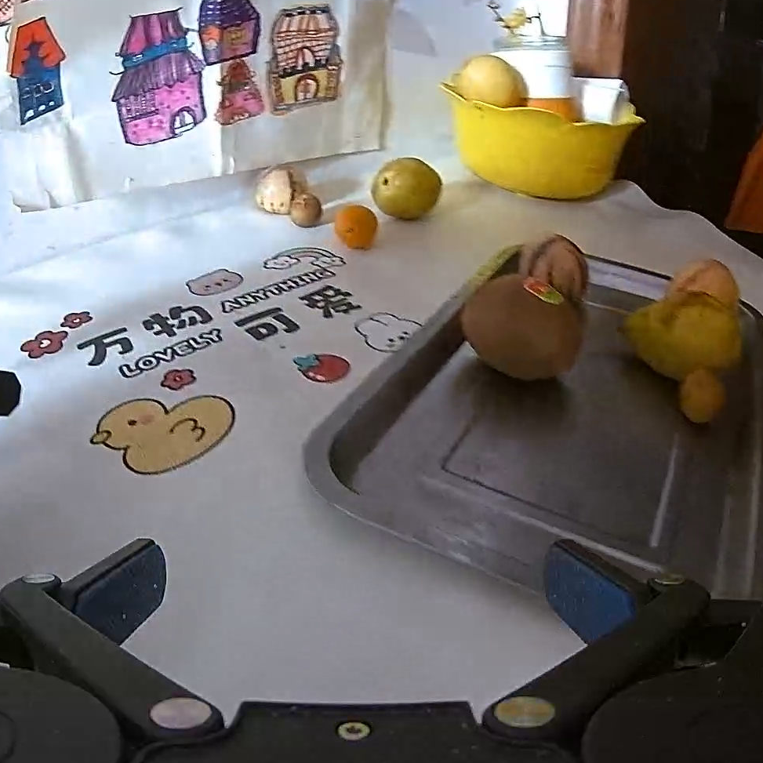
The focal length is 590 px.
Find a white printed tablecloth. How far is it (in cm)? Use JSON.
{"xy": [158, 340], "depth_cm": 33.5}
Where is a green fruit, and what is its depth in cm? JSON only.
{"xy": [407, 188], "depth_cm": 45.2}
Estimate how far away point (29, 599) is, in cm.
7.7
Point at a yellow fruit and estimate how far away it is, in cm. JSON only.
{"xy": [688, 336], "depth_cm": 27.6}
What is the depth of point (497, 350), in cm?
29.3
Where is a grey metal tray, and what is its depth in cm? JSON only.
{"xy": [732, 491], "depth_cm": 23.3}
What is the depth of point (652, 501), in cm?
23.7
